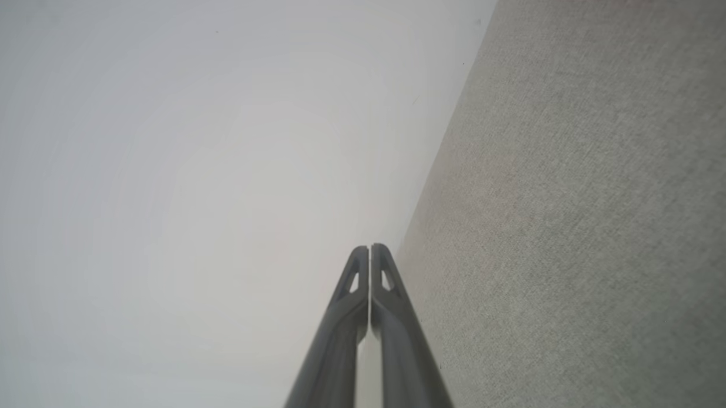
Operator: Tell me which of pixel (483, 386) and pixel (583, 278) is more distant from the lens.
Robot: pixel (483, 386)
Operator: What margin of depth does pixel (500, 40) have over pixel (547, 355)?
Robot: 13.2 centimetres
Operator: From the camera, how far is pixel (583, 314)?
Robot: 14.8 centimetres
